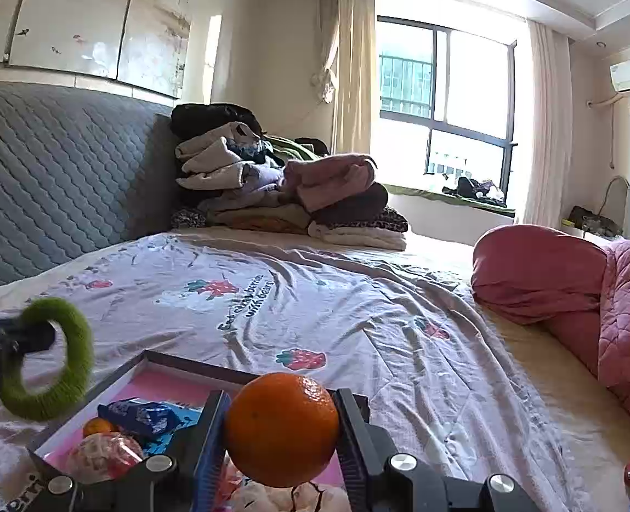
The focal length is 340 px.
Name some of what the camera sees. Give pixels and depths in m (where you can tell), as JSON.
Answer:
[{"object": "blue foil snack packet", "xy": [141, 417], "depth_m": 0.257}, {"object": "pink floor", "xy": [162, 386], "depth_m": 0.365}, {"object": "strawberry-print bedsheet", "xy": [341, 324], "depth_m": 0.587}, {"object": "pink-and-white wrapped ball", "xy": [105, 454], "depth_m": 0.195}, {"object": "round orange fruit", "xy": [283, 429], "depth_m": 0.083}, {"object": "small orange fruit", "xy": [98, 426]}]

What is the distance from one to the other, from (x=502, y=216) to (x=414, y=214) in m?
0.818

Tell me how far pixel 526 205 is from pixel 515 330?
2.319 m

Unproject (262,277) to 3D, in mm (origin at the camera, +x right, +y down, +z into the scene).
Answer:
(-121, 49, 767)

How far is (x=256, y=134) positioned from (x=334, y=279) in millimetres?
974

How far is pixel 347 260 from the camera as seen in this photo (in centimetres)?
90.7

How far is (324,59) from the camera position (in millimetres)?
2474

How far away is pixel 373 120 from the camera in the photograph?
98.75 inches

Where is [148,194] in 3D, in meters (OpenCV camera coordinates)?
(-0.652, -0.269, 1.222)

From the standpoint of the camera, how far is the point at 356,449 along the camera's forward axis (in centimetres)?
7.7

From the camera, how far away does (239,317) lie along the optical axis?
1.853 feet

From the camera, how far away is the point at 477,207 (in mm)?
2674

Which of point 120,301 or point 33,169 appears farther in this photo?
point 33,169

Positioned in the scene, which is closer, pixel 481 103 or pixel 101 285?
pixel 101 285

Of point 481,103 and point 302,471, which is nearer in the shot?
point 302,471

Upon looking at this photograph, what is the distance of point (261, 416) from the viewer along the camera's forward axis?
8.6cm

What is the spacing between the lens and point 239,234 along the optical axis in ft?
4.033

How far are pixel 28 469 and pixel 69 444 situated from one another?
0.057 m
